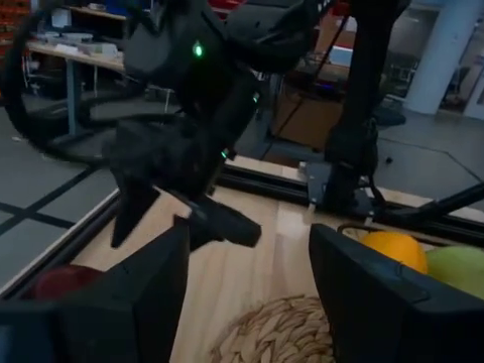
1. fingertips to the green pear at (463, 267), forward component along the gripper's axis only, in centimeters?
About 12.8 cm
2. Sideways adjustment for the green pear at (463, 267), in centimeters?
18.3 cm right
